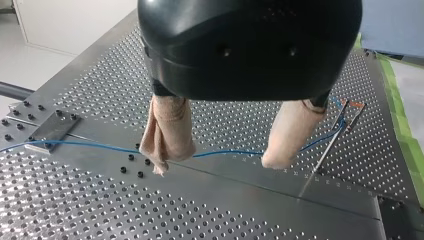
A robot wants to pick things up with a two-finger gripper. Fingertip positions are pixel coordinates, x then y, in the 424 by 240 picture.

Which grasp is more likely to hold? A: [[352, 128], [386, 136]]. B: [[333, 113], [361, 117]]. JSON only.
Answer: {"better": "B", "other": "misses"}

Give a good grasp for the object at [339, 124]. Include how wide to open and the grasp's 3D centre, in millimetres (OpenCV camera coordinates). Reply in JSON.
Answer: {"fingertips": [[329, 118], [365, 115]], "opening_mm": 73, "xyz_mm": [216, -20, 498]}

